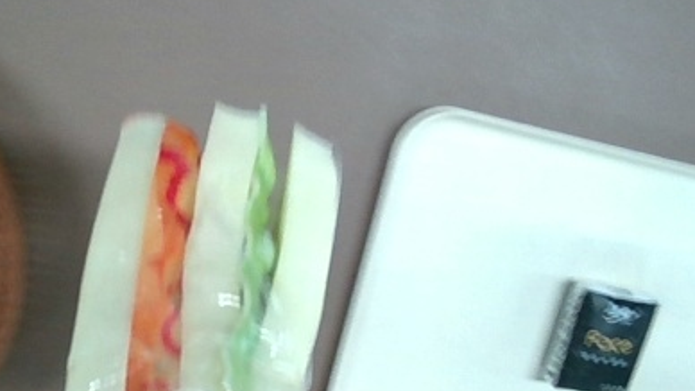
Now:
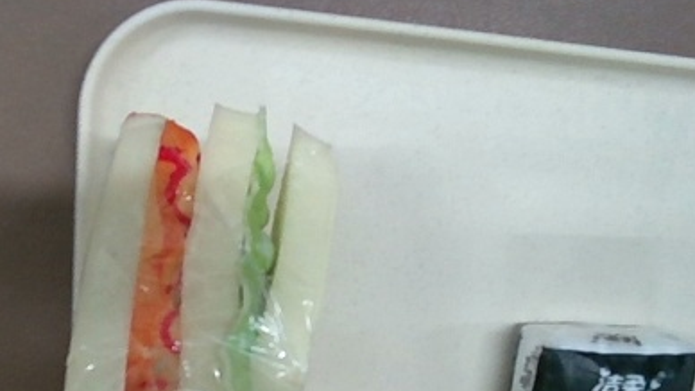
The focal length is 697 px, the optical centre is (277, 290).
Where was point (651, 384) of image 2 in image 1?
[635, 315]
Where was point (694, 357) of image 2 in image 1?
[657, 306]
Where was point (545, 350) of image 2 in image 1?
[587, 293]
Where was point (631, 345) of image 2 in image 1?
[628, 295]
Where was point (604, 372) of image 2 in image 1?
[613, 306]
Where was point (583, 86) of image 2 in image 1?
[624, 166]
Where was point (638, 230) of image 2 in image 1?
[640, 240]
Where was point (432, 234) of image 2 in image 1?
[538, 228]
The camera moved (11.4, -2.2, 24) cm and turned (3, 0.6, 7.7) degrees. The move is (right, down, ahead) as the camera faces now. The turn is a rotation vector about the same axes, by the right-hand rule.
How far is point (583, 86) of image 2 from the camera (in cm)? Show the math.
In image 1: (624, 166)
Lens distortion: small
With the camera's turn undone = (624, 166) rotated by (-3, -0.6, -7.7) degrees = (595, 160)
Shift in y = 160 - 86 = 74 px
Pixels from centre = 160 - 290 = -130 px
Depth = (focal length · move down - pixels from centre · move ahead) / shift = (697 · (-2.2) - (-130) · 24) / 74 = (-1533.4 - (-3120)) / 74 = 1586.6 / 74 = 21.4 cm
